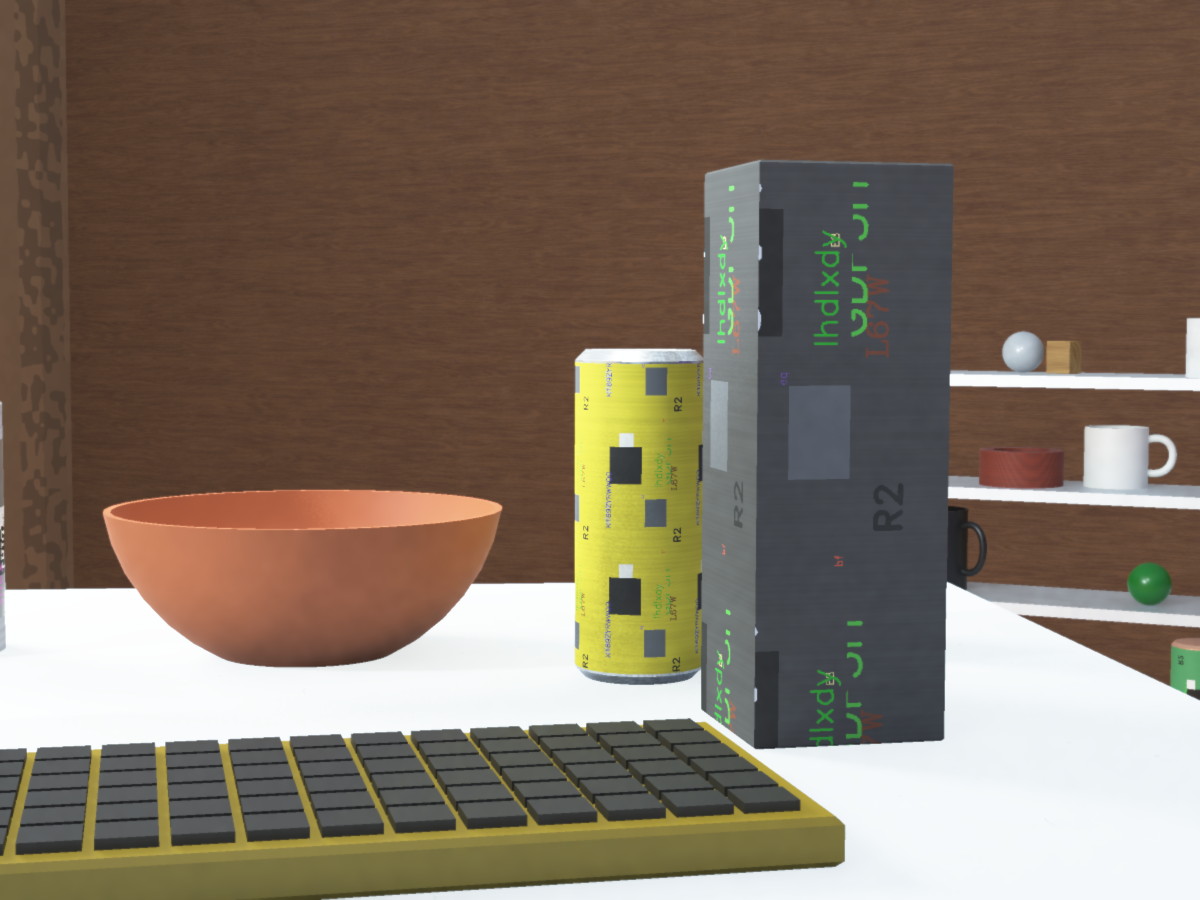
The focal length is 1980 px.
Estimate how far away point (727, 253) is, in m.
0.702
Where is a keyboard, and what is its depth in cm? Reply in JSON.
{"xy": [399, 813], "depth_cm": 52.4}
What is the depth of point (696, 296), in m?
4.516
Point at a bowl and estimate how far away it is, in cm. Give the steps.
Position in the image: (303, 571)
Edges: (128, 579), (475, 579)
Size in pixels = 475 - 128 = 347 px
Physical size: about 14.4 cm
Depth = focal length * physical size / size in pixels = 1980 * 14.4 / 347 = 82.2 cm
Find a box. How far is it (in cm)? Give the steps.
Position in the image: (826, 451)
Edges: (819, 746), (829, 161)
Size in pixels = sqrt((829 - 819)^2 + (746 - 161)^2) = 585 px
Physical size: about 20.0 cm
Depth = focal length * physical size / size in pixels = 1980 * 20.0 / 585 = 67.7 cm
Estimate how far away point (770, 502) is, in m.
0.672
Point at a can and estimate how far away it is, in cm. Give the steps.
Position in the image: (638, 515)
Edges: (638, 349), (638, 684)
Size in pixels = 684 - 349 = 335 px
Physical size: about 13.4 cm
Depth = focal length * physical size / size in pixels = 1980 * 13.4 / 335 = 79.2 cm
